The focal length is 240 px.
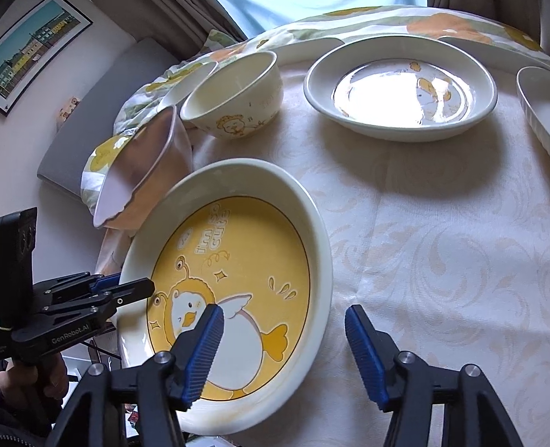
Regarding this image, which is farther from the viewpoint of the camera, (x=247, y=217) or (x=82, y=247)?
(x=82, y=247)

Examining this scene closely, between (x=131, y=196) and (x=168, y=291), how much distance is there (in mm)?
94

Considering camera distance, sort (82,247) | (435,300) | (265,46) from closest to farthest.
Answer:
(435,300)
(265,46)
(82,247)

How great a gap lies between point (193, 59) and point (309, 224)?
159.9 cm

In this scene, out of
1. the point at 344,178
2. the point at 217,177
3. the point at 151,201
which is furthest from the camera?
the point at 151,201

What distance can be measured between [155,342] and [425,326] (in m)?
0.205

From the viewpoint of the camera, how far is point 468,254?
0.107 metres

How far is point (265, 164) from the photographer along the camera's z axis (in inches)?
6.30

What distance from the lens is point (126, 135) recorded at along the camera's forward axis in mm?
870

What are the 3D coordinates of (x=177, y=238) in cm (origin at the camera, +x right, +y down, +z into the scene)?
(-9.2, 1.3, 21.4)

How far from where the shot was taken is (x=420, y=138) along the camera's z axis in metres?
0.138

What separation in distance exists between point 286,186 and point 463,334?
0.136 metres

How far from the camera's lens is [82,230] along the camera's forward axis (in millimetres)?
953

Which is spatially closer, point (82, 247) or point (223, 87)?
point (223, 87)

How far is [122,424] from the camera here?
0.159 feet

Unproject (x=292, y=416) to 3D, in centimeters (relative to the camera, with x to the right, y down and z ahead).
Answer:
(1.0, 11.4, 11.0)

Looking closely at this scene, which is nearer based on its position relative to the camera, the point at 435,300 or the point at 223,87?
the point at 435,300

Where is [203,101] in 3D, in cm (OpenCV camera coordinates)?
(-8.6, -14.8, 25.4)

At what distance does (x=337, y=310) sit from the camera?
0.428 ft

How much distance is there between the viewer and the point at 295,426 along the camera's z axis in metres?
0.106

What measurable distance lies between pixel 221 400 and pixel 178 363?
0.084 m

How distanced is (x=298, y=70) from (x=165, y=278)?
0.285m

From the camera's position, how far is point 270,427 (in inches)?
4.38
